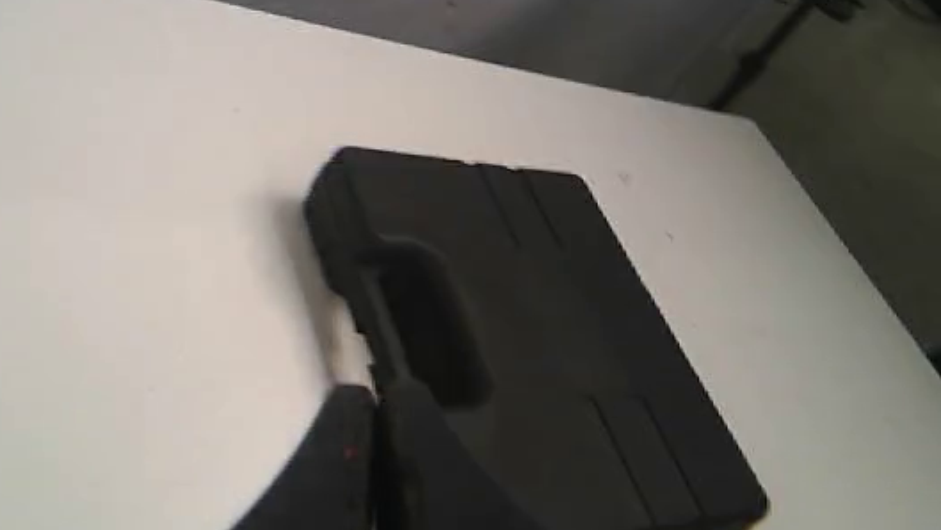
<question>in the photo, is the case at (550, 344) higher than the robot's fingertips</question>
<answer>Yes.</answer>
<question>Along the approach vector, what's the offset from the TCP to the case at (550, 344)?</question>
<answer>35.8 centimeters more.</answer>
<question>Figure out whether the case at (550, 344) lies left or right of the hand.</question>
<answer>Right.</answer>
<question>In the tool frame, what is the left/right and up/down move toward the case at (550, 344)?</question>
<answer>It's 10.4 centimeters to the right and 16.0 centimeters down.</answer>
